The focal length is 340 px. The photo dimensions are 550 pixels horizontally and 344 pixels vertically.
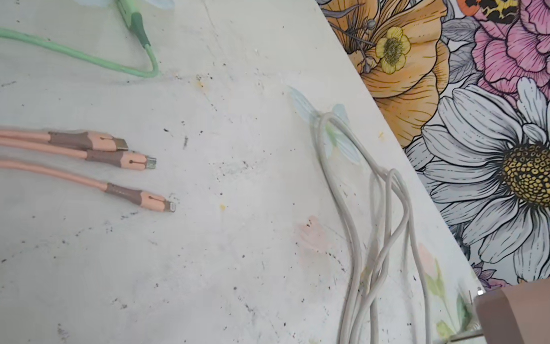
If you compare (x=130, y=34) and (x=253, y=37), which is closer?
(x=130, y=34)

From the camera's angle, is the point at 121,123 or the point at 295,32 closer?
the point at 121,123

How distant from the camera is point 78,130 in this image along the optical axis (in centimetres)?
20.9

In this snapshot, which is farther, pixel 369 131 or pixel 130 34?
pixel 369 131

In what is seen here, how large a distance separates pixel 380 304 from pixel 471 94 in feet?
1.201

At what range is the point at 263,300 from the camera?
0.740 feet

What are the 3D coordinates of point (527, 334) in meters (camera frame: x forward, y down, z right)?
(0.120, 0.061, 0.102)

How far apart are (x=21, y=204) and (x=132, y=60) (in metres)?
0.124

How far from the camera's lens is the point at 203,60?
1.008 ft

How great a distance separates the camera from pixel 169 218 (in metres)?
0.215

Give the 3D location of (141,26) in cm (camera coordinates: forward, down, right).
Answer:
(26.5, -9.4, -9.3)

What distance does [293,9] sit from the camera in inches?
18.57

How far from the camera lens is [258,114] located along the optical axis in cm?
31.9

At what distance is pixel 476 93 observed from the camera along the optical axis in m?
0.500

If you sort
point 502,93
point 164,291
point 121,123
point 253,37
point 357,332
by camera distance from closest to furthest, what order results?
1. point 164,291
2. point 121,123
3. point 357,332
4. point 253,37
5. point 502,93

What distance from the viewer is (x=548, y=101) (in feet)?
1.462

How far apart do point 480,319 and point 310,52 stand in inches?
14.75

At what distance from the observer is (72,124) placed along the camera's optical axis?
0.208m

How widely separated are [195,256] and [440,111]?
47.5 centimetres

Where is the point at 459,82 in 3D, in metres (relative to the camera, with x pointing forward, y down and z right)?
(0.511, -0.128, 0.287)

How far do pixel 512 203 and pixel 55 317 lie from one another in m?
0.585

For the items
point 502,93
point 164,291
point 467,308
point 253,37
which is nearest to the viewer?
point 164,291
